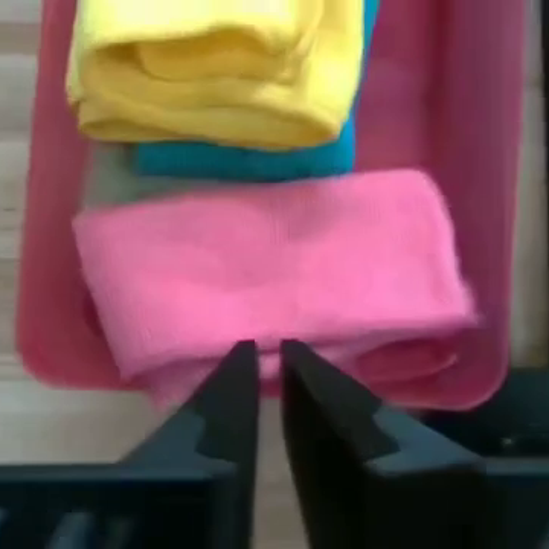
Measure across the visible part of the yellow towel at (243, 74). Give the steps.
Physical size ~ 10.2 cm
Endpoints: (69, 74), (359, 74)
Apparent size = 359 - 69 = 290 px
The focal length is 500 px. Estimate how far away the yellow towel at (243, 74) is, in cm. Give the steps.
Depth = focal length * physical size / apparent size = 500 * 10.2 / 290 = 17.6 cm
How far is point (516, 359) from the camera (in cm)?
26.2
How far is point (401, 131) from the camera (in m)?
0.260
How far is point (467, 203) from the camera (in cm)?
24.1
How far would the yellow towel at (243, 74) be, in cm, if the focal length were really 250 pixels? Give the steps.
Depth = focal length * physical size / apparent size = 250 * 10.2 / 290 = 8.8 cm
